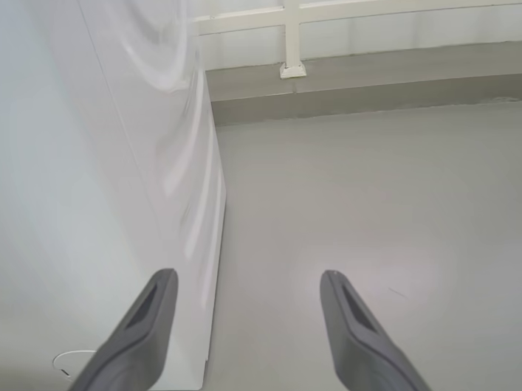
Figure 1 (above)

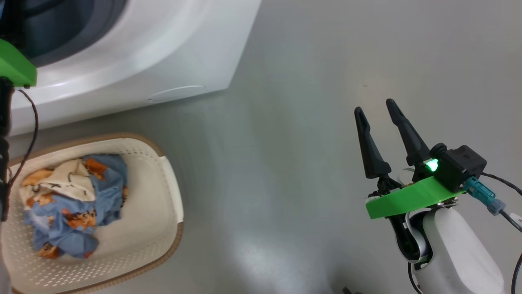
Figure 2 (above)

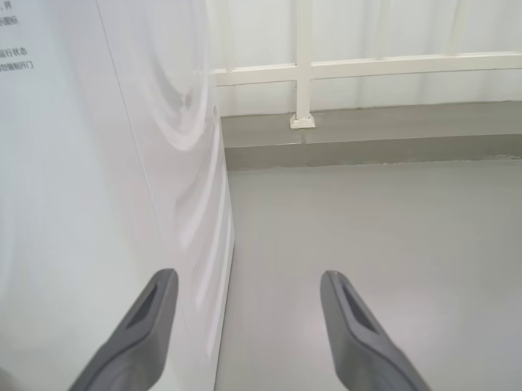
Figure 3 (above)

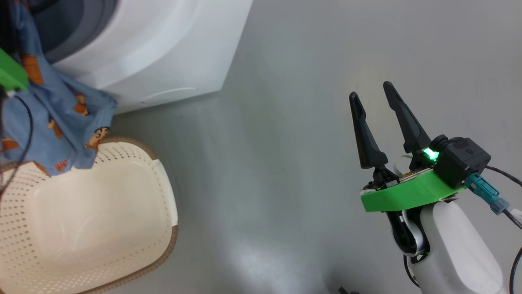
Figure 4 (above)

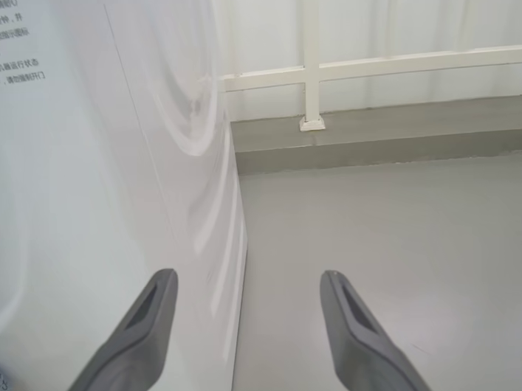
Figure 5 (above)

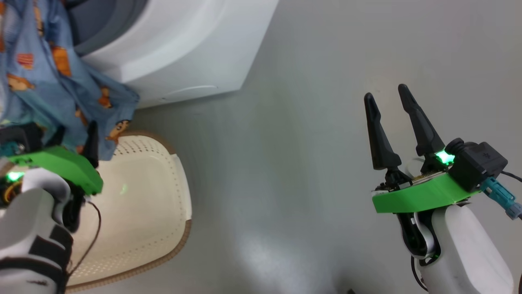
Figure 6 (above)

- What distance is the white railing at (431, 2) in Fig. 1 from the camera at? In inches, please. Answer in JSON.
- {"estimate_in": 41.2}
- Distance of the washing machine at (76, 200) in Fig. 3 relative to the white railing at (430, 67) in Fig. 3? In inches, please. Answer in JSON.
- {"estimate_in": 43.5}
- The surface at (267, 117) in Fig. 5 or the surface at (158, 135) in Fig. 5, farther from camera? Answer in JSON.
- {"estimate": "surface at (267, 117) in Fig. 5"}
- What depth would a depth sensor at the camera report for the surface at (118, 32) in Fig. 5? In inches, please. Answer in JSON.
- {"estimate_in": 9.1}
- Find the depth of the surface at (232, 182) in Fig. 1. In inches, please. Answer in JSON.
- {"estimate_in": 33.6}
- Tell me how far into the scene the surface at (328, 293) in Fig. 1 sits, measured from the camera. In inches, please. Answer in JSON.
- {"estimate_in": 3.8}
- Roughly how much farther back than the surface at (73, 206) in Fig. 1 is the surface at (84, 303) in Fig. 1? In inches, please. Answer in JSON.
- {"estimate_in": 2.5}
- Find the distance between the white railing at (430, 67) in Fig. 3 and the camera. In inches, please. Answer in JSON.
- {"estimate_in": 43.0}
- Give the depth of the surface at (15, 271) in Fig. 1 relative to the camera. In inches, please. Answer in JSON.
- {"estimate_in": 11.2}
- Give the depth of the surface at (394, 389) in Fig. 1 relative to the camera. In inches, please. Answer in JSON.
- {"estimate_in": 2.5}
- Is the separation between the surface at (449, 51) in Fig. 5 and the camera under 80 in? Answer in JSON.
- {"estimate": true}
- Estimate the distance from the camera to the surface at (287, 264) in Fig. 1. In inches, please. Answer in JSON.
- {"estimate_in": 24.6}
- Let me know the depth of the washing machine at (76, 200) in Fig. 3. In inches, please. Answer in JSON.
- {"estimate_in": 8.9}
